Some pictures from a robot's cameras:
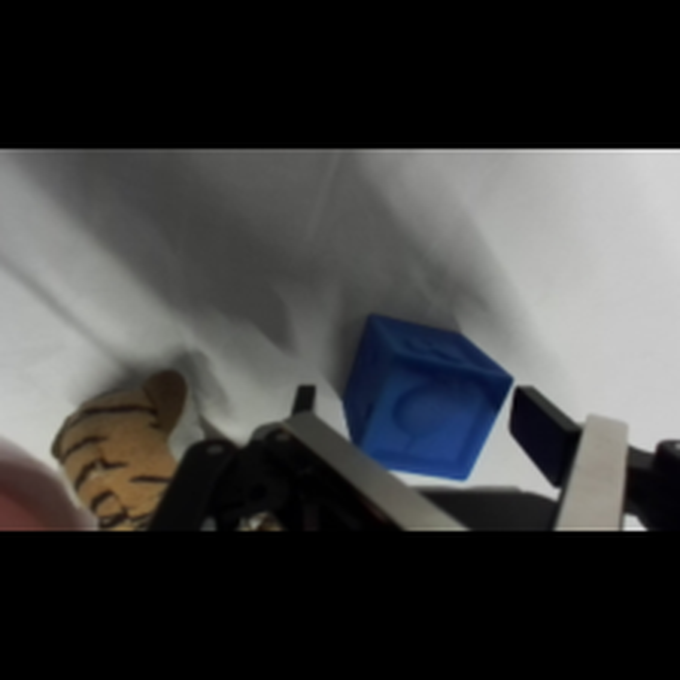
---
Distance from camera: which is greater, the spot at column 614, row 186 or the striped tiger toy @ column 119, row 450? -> spot at column 614, row 186
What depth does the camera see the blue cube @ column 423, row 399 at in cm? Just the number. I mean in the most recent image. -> 15.0
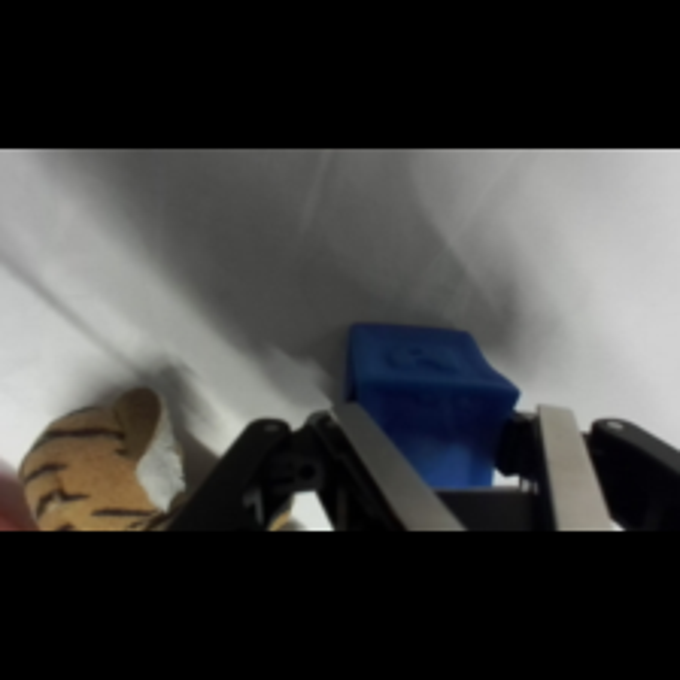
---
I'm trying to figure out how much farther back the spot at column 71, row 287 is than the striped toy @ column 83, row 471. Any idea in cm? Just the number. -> 2.7
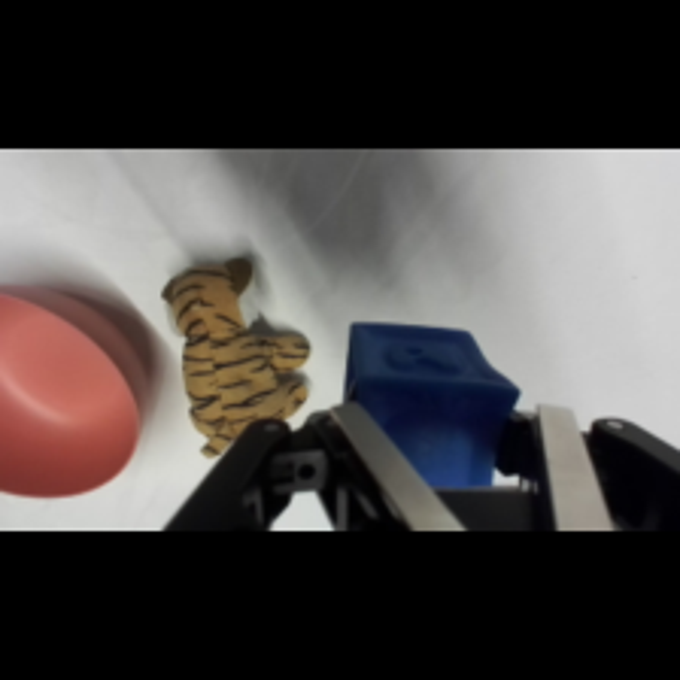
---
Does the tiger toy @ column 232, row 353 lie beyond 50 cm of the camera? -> no
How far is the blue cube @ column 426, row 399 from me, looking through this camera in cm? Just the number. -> 12.3
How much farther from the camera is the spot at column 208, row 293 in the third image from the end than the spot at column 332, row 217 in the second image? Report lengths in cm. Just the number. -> 2.9
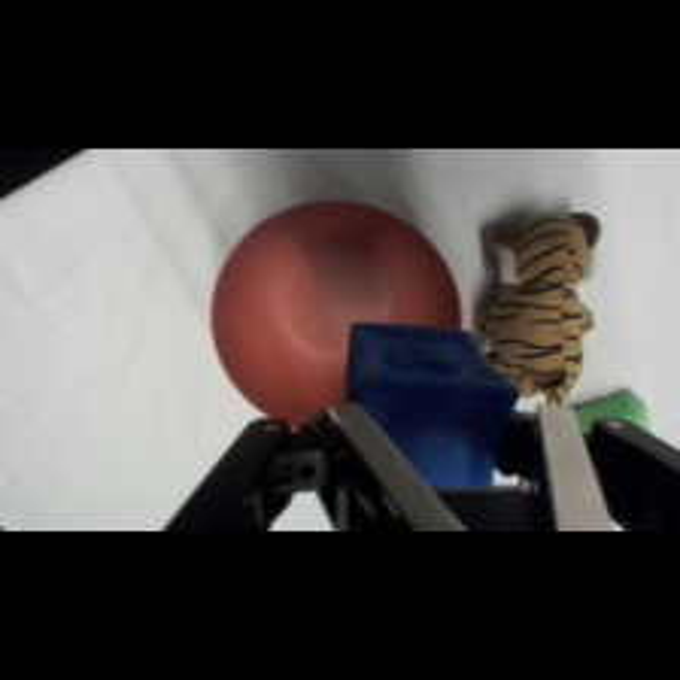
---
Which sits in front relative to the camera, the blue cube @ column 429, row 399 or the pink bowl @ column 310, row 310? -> blue cube
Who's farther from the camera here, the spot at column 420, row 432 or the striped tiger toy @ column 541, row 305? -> striped tiger toy @ column 541, row 305
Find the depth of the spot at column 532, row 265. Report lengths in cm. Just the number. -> 24.1
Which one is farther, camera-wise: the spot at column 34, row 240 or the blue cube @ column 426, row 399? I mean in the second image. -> spot at column 34, row 240
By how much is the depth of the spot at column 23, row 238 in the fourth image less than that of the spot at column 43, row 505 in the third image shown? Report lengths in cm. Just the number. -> 8.1
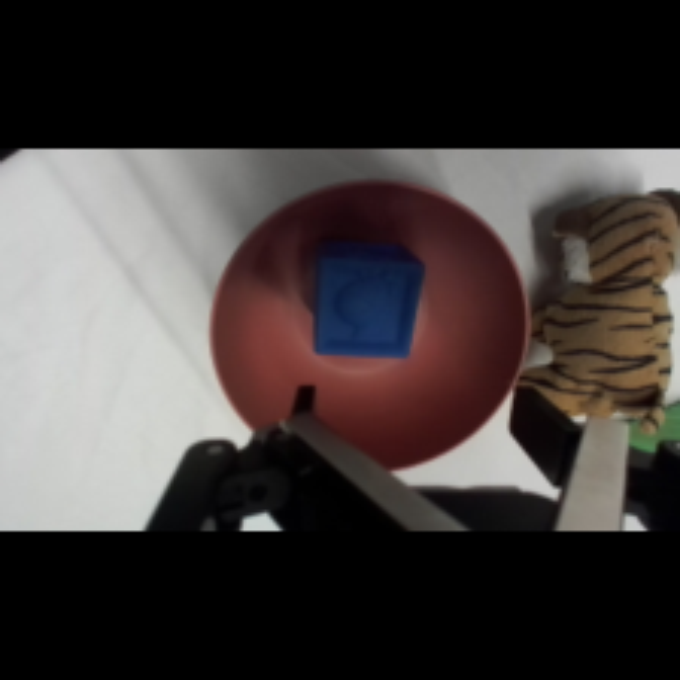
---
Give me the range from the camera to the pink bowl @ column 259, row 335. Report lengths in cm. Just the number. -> 23.6
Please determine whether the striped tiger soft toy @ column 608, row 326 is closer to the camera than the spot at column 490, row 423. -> yes
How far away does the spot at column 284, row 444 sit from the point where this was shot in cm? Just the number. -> 10.6
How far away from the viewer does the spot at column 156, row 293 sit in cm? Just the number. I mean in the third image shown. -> 28.6
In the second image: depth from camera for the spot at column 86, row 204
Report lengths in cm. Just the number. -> 14.2
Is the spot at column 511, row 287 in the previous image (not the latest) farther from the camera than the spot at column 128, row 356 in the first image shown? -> yes
